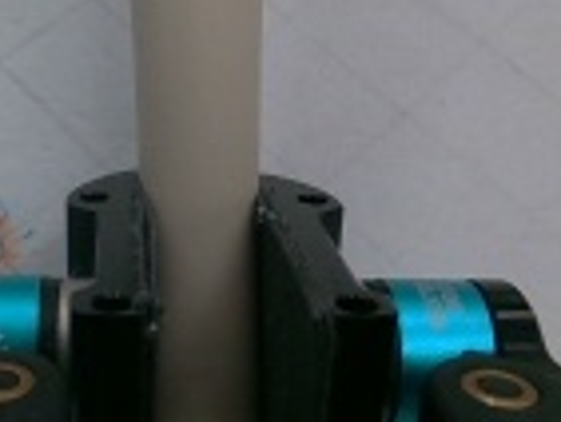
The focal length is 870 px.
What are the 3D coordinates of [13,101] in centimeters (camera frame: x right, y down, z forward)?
(-4.0, -1.6, 12.4)

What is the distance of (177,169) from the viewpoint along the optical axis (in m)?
0.089

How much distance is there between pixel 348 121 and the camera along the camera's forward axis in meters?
0.132

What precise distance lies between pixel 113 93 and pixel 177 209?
1.73 inches

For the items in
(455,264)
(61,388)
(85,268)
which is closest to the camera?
(61,388)

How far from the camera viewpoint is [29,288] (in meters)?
0.079

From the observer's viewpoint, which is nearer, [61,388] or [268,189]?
[61,388]

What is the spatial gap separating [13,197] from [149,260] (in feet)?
0.138

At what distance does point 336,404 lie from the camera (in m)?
0.075

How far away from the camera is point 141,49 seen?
8.9cm

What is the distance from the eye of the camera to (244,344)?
92 mm

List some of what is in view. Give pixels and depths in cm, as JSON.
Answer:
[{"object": "long pale handle", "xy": [192, 29], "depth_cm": 8.6}]

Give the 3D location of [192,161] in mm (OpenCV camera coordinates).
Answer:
(-9, -5, 89)

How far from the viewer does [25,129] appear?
0.122 metres

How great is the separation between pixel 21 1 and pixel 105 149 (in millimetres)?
31

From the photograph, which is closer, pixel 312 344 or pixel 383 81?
pixel 312 344

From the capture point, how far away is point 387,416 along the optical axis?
7.9 cm

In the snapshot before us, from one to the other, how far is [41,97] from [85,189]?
0.128 feet
